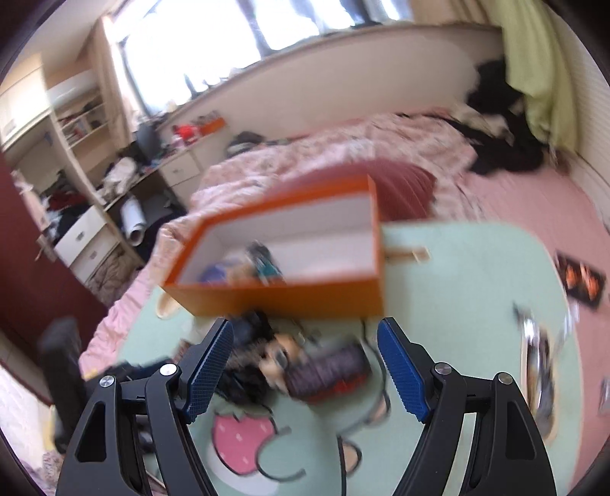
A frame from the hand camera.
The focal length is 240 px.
hey which is further back, the surface at x=238, y=150 or the surface at x=346, y=146
surface at x=238, y=150
What's the depth of the surface at x=313, y=205 in this frame? Report lengths in cm. No need to be exact. Digits only.
27
How far away does the surface at x=485, y=358 sit from the point where this was shot? Report lengths in cm. No need to be exact. Digits only.
13
Distance between the surface at x=269, y=350 and the surface at x=267, y=81 please
Report lengths in cm. No need to be exact. Digits only.
148
what depth is the surface at x=269, y=350 at
Report lengths in cm. No need to be exact. Digits only.
17
